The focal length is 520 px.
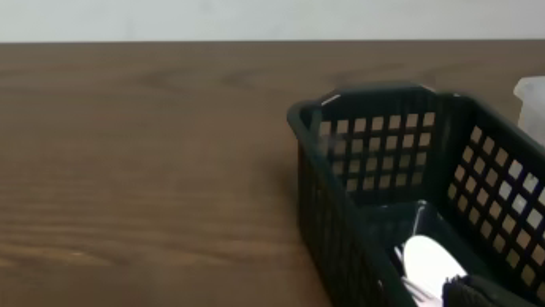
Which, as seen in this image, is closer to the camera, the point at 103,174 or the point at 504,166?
the point at 504,166

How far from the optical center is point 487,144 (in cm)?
34.5

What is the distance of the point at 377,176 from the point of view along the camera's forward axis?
14.39 inches

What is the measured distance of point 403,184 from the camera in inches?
14.81

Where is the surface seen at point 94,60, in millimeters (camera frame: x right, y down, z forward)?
(-198, -103, 548)

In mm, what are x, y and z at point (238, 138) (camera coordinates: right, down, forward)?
(-30, -13, 442)

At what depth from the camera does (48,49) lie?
564 millimetres

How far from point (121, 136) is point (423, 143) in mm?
240

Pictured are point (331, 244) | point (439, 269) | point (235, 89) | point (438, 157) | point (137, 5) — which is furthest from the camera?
point (137, 5)

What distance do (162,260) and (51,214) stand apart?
91mm

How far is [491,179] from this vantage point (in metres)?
0.347

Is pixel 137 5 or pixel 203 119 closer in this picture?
pixel 203 119

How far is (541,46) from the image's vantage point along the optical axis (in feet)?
2.149

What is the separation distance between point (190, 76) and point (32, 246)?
0.859 feet

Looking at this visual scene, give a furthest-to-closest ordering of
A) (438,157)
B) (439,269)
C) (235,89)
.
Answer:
1. (235,89)
2. (438,157)
3. (439,269)

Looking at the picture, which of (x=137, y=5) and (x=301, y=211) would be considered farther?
(x=137, y=5)

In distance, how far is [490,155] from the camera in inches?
13.20

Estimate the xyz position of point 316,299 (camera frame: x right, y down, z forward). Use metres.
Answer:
(0.024, 0.085, 0.312)

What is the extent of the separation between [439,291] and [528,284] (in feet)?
0.169

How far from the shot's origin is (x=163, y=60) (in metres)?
0.558

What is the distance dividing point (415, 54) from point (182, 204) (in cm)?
36.5

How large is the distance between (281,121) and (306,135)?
170 mm

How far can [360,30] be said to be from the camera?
0.631 metres
